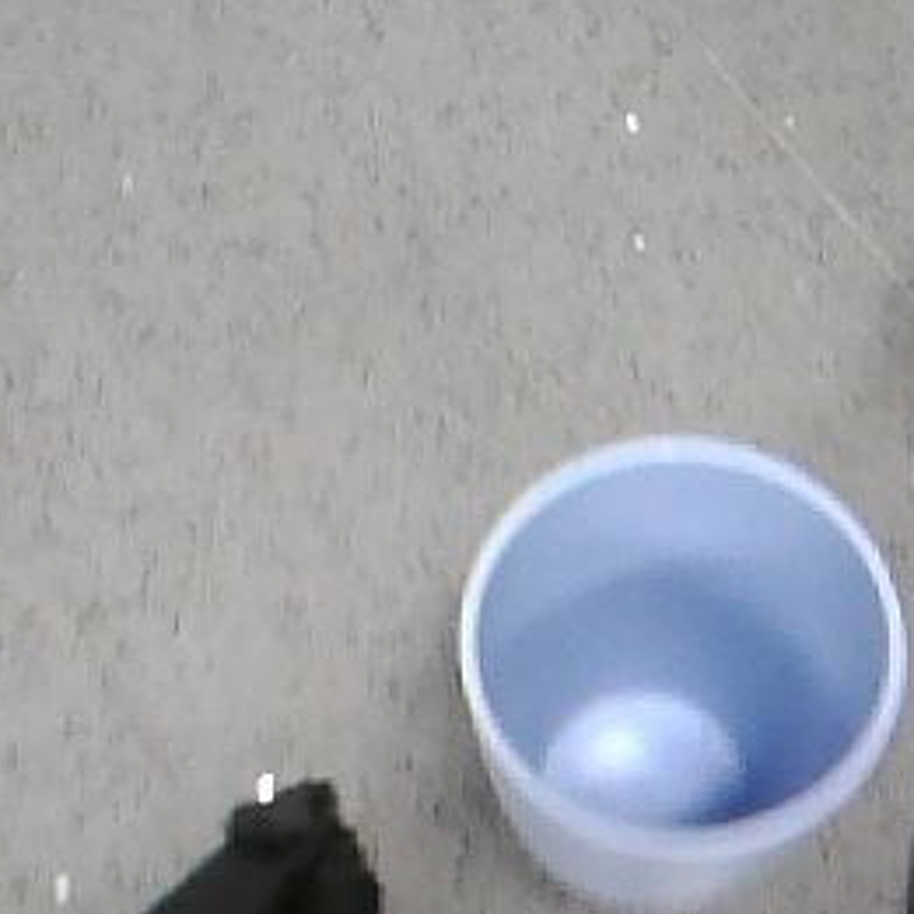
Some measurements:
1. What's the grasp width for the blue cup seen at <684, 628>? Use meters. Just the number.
0.078
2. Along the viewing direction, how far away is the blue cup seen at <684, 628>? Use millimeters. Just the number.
370
